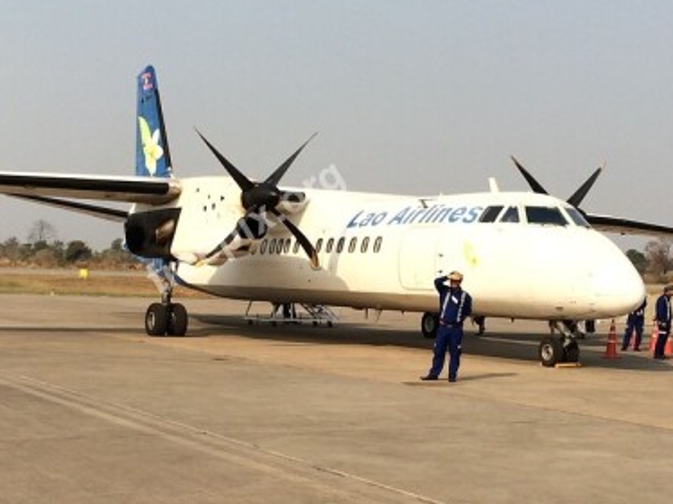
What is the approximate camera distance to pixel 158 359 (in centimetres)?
1784

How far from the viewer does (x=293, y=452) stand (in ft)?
29.8

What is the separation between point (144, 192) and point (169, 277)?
6.92 feet

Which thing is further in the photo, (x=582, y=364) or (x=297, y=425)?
(x=582, y=364)

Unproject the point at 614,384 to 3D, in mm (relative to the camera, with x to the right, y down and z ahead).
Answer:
(3981, 1912, 15720)

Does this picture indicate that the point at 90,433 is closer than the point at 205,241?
Yes

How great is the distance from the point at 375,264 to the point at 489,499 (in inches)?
519

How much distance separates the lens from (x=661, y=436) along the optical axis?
10640 mm

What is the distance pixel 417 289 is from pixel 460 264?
1.45 metres

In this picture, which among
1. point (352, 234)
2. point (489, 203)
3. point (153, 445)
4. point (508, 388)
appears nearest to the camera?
point (153, 445)

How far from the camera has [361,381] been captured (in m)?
15.1

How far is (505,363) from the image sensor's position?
1911 cm

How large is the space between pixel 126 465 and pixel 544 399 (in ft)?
22.0

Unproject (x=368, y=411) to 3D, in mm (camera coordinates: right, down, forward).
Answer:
(349, 1743, 11828)

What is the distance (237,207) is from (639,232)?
35.0 ft

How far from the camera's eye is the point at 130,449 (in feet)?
29.7

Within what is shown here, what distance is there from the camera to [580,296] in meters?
16.2

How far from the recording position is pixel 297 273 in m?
22.8

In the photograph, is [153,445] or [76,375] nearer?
[153,445]

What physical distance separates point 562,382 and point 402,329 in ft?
48.5

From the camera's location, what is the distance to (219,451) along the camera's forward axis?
904 centimetres

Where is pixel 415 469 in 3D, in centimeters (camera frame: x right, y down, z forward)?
(62, 171, 853)

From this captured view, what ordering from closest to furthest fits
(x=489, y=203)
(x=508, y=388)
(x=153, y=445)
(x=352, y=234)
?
(x=153, y=445) < (x=508, y=388) < (x=489, y=203) < (x=352, y=234)
